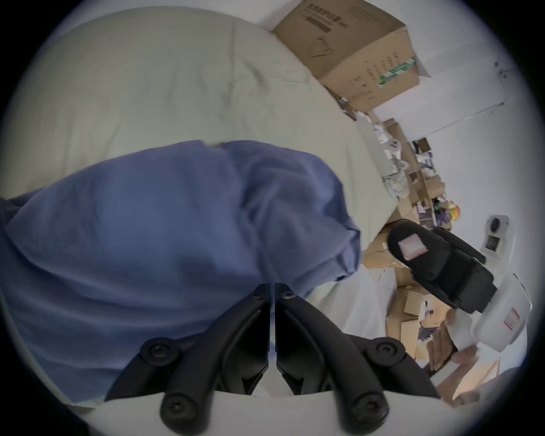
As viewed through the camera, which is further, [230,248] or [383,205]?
[383,205]

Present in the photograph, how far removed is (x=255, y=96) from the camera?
0.659 feet

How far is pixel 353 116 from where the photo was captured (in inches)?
23.46

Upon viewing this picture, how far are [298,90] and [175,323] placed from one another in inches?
18.19

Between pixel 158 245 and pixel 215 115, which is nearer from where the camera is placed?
pixel 158 245

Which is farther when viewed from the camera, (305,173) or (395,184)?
(395,184)

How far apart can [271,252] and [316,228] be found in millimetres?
52

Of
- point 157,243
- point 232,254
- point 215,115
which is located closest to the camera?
point 157,243

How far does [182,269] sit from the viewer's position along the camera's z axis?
101 mm

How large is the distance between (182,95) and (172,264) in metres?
0.178

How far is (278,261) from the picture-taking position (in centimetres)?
14.0

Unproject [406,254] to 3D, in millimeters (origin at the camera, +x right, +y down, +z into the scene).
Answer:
(118, 31, 108)

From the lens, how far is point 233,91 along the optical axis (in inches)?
6.91

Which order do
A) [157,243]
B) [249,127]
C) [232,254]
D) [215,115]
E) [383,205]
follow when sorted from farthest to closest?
[383,205], [249,127], [215,115], [232,254], [157,243]

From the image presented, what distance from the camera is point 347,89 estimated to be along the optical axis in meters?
0.546

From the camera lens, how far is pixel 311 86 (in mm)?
385

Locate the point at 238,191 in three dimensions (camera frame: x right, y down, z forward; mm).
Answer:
(-30, -24, 138)

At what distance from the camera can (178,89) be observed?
12.7 centimetres

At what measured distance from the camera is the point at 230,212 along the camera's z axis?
0.132 m

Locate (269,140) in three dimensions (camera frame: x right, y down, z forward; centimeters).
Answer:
(-0.4, -10.0, 19.2)

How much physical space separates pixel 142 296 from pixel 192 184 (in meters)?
0.091

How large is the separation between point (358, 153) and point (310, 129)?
26.1 cm
